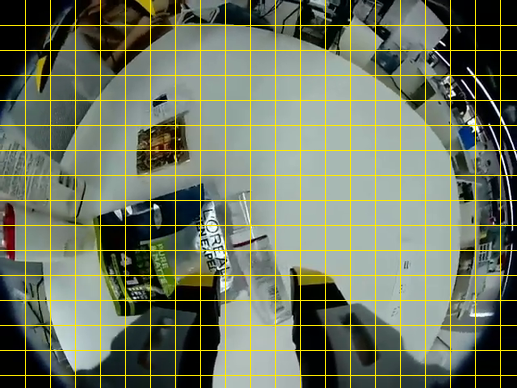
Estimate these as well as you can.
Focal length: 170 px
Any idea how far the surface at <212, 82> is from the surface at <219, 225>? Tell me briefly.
Approximately 7.7 inches.
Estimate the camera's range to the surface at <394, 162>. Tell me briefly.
The camera is 8.7 inches from the surface at <394, 162>.
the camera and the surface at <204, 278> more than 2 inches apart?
Yes
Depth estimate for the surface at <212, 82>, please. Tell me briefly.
7.8 inches from the camera.
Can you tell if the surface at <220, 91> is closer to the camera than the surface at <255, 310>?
No
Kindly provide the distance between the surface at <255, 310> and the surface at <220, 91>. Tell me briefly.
They're about 10.3 inches apart.
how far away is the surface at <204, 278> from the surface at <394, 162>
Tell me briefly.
It's about 12.4 inches.
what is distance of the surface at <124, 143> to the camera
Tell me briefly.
Maybe 6.2 inches.
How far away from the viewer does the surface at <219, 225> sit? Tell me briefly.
It's roughly 6.0 inches from the lens.
